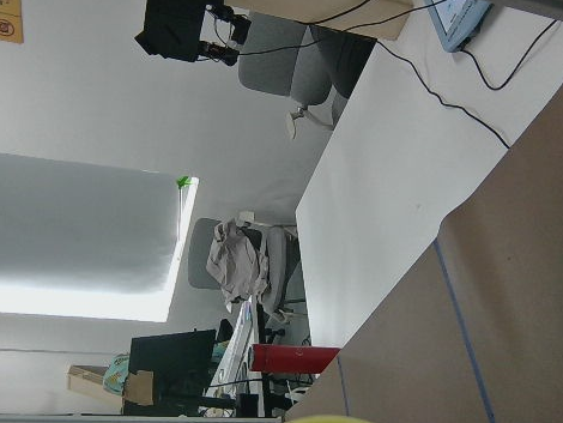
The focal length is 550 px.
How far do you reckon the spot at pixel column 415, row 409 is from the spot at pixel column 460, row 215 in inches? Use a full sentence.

A straight line from the spot at pixel column 415, row 409 to the spot at pixel column 460, row 215 would be 11.7 in long.

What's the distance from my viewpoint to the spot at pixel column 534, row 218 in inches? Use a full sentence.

The camera is separated from the spot at pixel column 534, row 218 by 24.4 in.

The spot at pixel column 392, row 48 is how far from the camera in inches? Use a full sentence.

From the lens, the spot at pixel column 392, row 48 is about 49.9 in away.

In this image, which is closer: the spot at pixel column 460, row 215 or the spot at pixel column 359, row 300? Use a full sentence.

Comparing the spot at pixel column 460, row 215 and the spot at pixel column 359, row 300, the smaller distance from the camera belongs to the spot at pixel column 460, row 215.

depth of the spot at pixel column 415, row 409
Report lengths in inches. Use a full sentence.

From where the picture was taken, the spot at pixel column 415, row 409 is about 31.9 in away.

